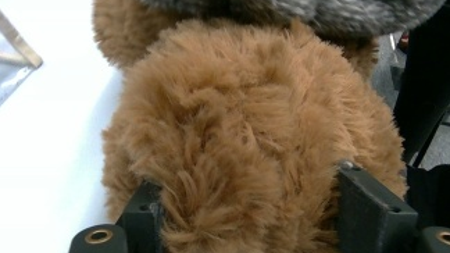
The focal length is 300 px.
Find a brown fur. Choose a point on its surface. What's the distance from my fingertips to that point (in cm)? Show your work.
Where the fingertips would meet: at (255, 178), depth ≈ 11.2 cm
Brown fur: at (246, 134), depth ≈ 8.0 cm
Forward = object depth − fingertip depth = 8.0 − 11.2 = -3.2 cm
Right of the fingertips ≈ -0.5 cm
Down from the fingertips ≈ -1.4 cm
Total distance = √(forward² + right² + down²) = √((-3.2)² + (-0.5)² + (-1.4)²) = 3.5 cm
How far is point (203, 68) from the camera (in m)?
0.082
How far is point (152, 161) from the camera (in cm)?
8.1
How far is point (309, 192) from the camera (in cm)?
8.4
